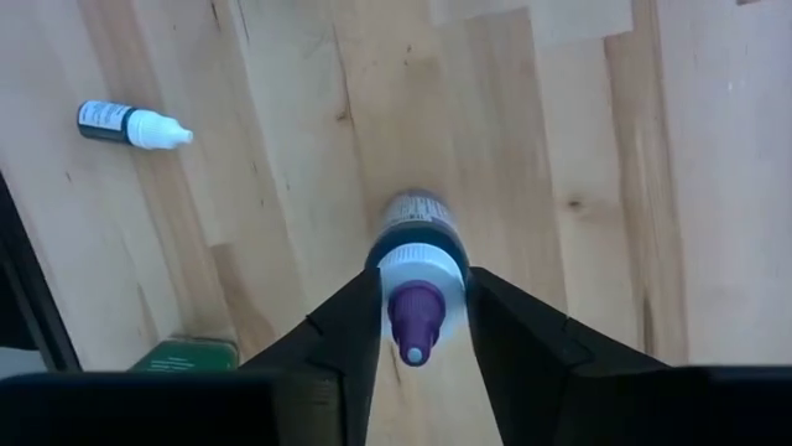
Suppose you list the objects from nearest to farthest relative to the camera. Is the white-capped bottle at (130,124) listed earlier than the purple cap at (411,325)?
No
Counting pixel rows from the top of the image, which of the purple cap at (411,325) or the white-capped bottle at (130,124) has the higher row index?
The purple cap
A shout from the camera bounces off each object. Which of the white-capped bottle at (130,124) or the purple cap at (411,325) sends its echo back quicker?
The purple cap
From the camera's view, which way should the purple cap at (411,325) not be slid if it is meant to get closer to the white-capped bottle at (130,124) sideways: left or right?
Right
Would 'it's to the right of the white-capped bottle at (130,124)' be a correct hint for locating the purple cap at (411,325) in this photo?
Yes
